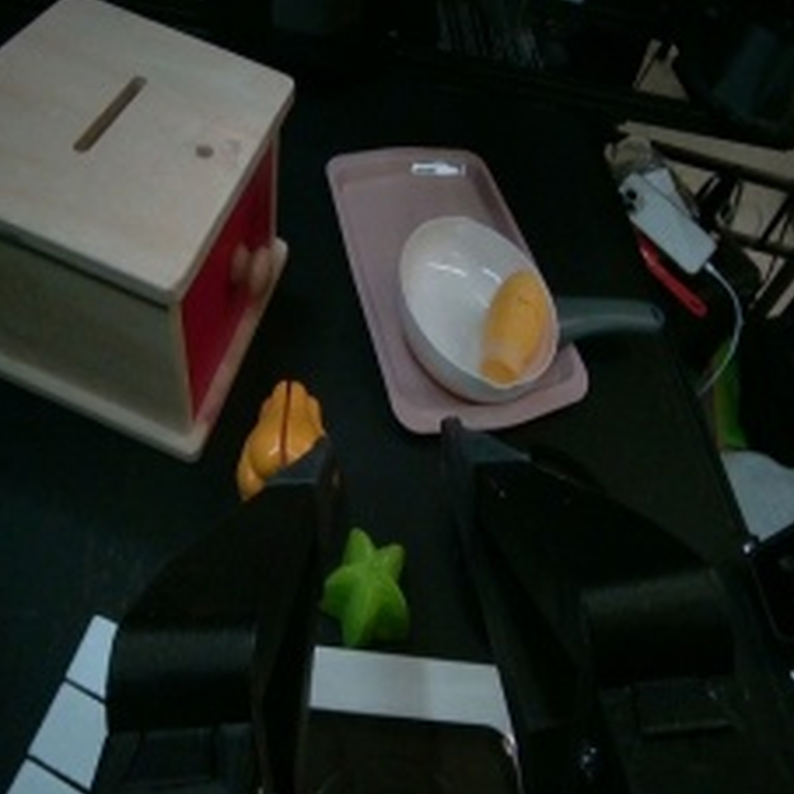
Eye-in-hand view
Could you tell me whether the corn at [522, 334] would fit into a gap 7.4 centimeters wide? yes
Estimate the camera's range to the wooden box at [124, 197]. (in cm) Its depth is about 23.4 centimeters.
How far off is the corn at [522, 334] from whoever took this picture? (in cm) Somewhere near 34.4 centimeters.
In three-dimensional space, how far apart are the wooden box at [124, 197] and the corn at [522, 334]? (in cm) About 23.1 centimeters apart.
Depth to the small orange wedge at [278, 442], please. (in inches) That's 10.7 inches.
